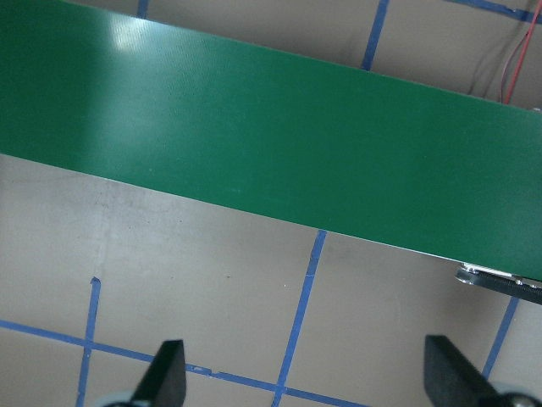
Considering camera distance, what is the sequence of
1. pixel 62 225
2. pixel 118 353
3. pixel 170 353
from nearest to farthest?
1. pixel 170 353
2. pixel 62 225
3. pixel 118 353

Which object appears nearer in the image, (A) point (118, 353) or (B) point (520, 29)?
(B) point (520, 29)

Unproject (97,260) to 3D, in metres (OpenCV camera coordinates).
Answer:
(-0.210, 0.069, 0.472)

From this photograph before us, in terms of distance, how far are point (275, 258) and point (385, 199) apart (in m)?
0.153

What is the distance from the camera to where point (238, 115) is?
14.22 inches

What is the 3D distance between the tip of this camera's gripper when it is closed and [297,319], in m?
0.326

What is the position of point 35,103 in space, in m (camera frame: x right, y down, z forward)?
(-0.222, -0.093, 0.367)

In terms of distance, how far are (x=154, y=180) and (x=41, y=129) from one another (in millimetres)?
117

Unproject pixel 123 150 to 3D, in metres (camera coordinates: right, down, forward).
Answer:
(-0.141, -0.050, 0.371)

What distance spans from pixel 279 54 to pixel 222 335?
1.083ft

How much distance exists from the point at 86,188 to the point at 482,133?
0.418m

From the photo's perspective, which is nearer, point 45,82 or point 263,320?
point 45,82

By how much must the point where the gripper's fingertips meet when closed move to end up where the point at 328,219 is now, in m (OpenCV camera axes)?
(0.041, -0.043, 0.215)

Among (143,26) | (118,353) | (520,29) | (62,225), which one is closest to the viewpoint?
(143,26)

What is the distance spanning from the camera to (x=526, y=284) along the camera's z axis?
38.9 centimetres

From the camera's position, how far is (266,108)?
1.176 ft

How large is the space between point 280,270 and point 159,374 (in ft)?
1.141

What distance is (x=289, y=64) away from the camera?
0.349 m

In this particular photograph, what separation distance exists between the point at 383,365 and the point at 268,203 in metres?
0.264

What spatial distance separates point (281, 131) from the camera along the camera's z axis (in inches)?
14.25

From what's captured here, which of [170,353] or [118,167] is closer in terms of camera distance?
[170,353]

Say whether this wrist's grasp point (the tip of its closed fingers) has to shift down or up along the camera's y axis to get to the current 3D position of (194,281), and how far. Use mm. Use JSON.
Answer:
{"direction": "down", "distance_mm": 35}

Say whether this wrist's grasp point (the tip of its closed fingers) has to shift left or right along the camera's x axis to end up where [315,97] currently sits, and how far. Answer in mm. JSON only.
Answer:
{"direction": "right", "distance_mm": 27}

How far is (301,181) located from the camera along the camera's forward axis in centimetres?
37.0

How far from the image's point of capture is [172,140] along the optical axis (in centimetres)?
36.8

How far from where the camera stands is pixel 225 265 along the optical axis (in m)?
0.466

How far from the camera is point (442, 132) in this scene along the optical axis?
355 mm
